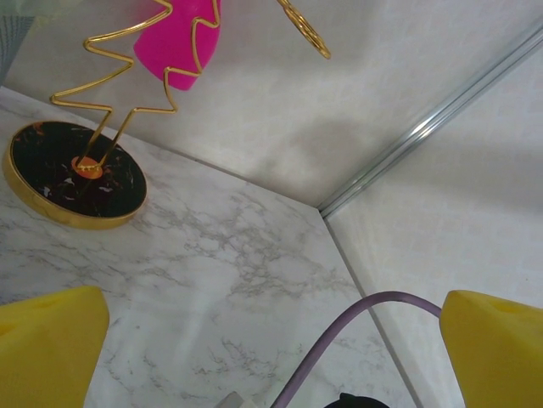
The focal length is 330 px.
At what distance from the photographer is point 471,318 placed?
0.267 feet

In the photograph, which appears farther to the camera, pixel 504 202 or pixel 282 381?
pixel 504 202

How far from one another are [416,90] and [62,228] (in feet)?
2.161

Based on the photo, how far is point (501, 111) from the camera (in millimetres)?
666

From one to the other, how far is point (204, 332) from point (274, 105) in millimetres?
387

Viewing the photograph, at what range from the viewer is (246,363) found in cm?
40.3

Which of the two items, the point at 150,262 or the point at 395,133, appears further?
the point at 395,133

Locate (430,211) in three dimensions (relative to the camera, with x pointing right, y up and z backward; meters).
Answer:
(0.349, -0.019, -0.721)

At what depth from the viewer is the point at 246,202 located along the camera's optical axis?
64.2 cm

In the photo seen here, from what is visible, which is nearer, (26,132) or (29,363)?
(29,363)

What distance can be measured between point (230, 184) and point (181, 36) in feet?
1.015

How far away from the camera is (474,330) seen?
0.080m

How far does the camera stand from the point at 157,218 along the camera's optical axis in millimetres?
454

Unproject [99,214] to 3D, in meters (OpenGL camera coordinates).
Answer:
(-0.190, -0.013, -0.369)

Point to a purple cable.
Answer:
(339, 326)

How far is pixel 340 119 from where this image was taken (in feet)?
2.185

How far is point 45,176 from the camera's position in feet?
1.148

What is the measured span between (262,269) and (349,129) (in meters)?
0.354
